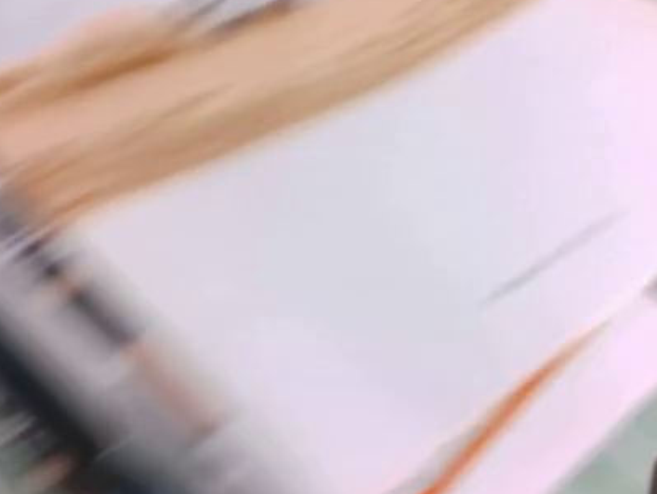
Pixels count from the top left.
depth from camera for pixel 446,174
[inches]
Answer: It's 10.8 inches away.
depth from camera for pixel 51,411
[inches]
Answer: It's 10.6 inches away.
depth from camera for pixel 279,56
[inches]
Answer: It's 11.7 inches away.
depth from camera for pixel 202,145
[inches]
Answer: It's 10.3 inches away.
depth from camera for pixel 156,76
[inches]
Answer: It's 10.9 inches away.
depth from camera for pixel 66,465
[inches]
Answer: It's 10.5 inches away.
